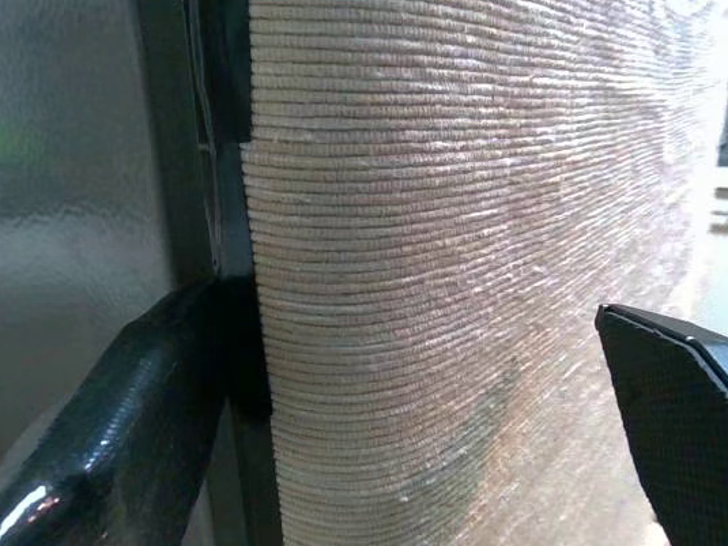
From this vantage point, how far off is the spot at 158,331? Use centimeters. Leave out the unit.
7.8
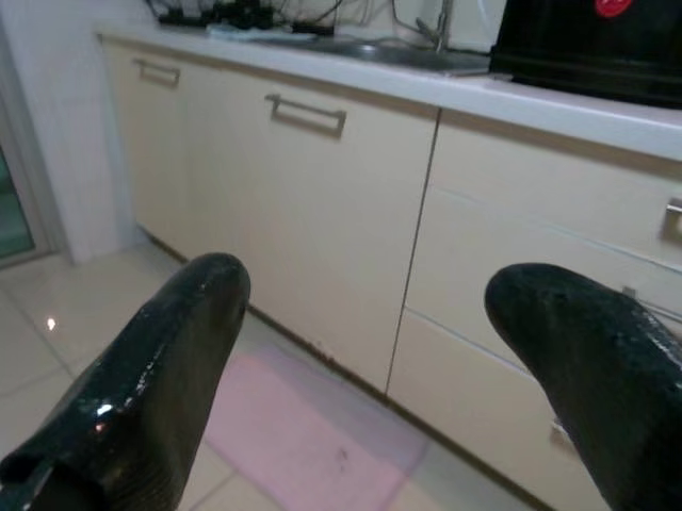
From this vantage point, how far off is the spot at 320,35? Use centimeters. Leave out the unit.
116.4
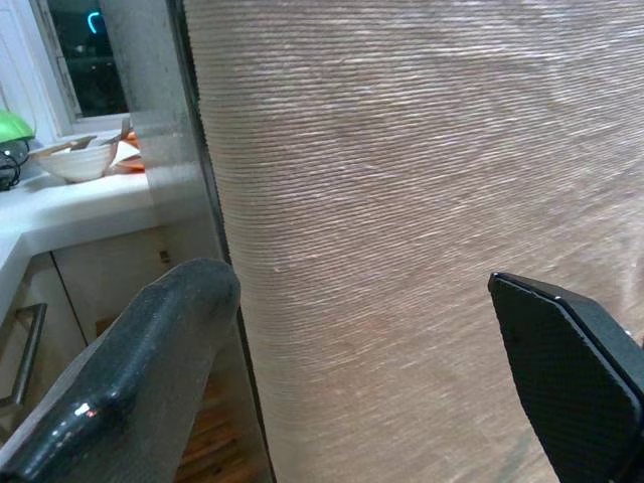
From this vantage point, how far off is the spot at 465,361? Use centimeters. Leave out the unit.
20.5
